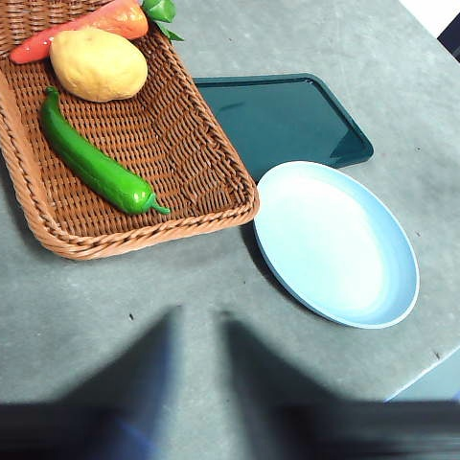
planar end effector move to the carrot at <110, 18> = left 85 mm, up 116 mm
wicker basket (x, y) = <28, 187>
pixel of the pepper = <90, 165>
